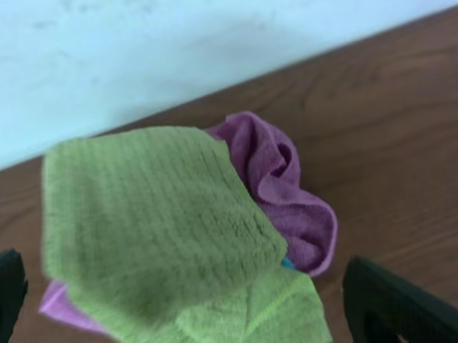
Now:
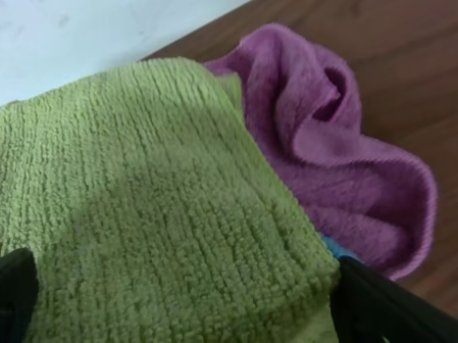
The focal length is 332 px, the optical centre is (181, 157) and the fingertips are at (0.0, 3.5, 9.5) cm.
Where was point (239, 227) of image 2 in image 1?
[238, 222]
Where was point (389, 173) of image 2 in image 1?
[313, 212]
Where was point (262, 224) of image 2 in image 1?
[249, 222]
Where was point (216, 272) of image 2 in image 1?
[228, 239]
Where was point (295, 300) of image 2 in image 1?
[266, 250]
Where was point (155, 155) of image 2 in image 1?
[190, 185]
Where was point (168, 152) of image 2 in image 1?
[198, 185]
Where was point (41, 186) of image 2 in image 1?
[122, 191]
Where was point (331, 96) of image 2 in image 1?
[281, 163]
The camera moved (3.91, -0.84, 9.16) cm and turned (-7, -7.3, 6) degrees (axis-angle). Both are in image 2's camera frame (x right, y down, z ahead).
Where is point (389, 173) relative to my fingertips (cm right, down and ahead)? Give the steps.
Same point in image 1: (313, 212)
Lens distortion: small
With the camera's turn undone = (313, 212) rotated by (7, 7.3, -6) degrees = (366, 156)
Shift in x = 366 - 389 = -23 px
Pixels from centre = 366 - 181 = 185 px
Depth = (focal length × move right - pixels from centre × move ahead) / shift = (332 × 3.91 - 185 × 9.16) / (-23) = (1298.12 - 1694.6) / (-23) = -396.48 / (-23) = 17.2 cm
Right of the camera = (x - centre x) × depth / focal length = (389 - 181) × 17.2 / 332 = 10.8 cm
Down from the camera = (y - centre y) × depth / focal length = (173 - 157) × 17.2 / 332 = 0.8 cm
From the fingertips = (right, down, depth) - fingertips = (10.8, 0.8, 17.2) - (0.0, 3.5, 9.5) = (10.8, -2.7, 7.7) cm
Would the fingertips close on that exact spot? no
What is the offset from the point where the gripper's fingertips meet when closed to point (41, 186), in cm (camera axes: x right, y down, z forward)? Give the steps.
Same point in image 1: (122, 191)
Lens distortion: small
With the camera's turn undone = (122, 191) rotated by (7, 7.3, -6) degrees = (167, 154)
Shift in x = 167 - 41 = 126 px
Pixels from centre = 167 - 181 = -14 px
Depth = (focal length × move right - pixels from centre × move ahead) / shift = (332 × 3.91 - (-14) × 9.16) / 126 = (1298.12 - (-128.24)) / 126 = 1426.36 / 126 = 11.3 cm
Right of the camera = (x - centre x) × depth / focal length = (41 - 181) × 11.3 / 332 = -4.8 cm
Down from the camera = (y - centre y) × depth / focal length = (186 - 157) × 11.3 / 332 = 1.0 cm
From the fingertips = (right, down, depth) - fingertips = (-4.8, 1.0, 11.3) - (0.0, 3.5, 9.5) = (-4.8, -2.5, 1.8) cm
Would the fingertips close on that exact spot? no
